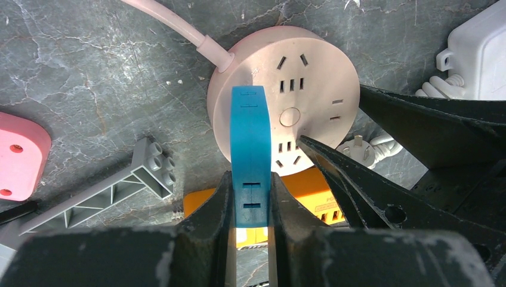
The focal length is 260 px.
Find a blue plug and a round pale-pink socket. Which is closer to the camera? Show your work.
Blue plug: pixel (249, 143), depth ≈ 10.1 cm
Round pale-pink socket: pixel (298, 78), depth ≈ 15.3 cm
Compare the depths: 10.1 < 15.3
Closer to the camera: blue plug
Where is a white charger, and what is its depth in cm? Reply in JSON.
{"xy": [477, 54], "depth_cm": 18.0}
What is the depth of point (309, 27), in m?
0.167
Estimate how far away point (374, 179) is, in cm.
13.0
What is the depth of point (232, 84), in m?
0.144
